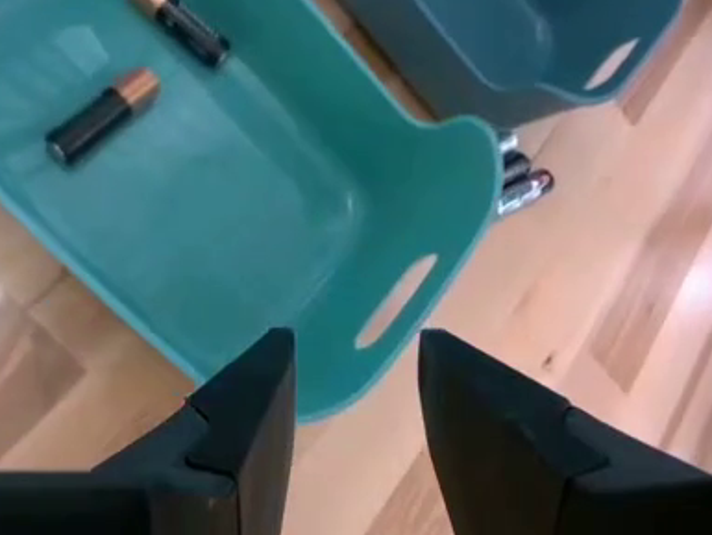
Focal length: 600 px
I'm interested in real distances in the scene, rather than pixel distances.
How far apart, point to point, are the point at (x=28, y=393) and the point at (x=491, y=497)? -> 184 millimetres
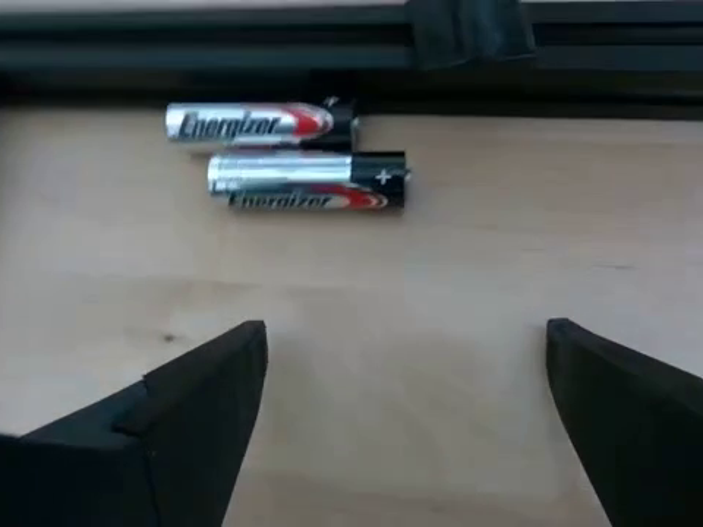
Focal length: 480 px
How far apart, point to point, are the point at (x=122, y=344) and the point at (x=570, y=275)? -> 110 millimetres
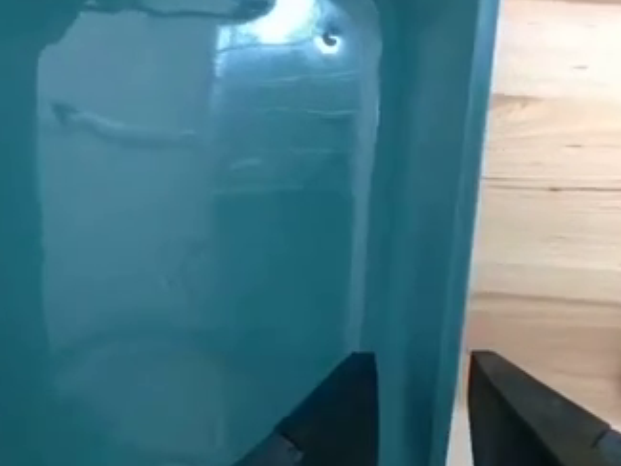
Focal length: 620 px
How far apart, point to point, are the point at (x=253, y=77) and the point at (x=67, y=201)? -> 60 millimetres
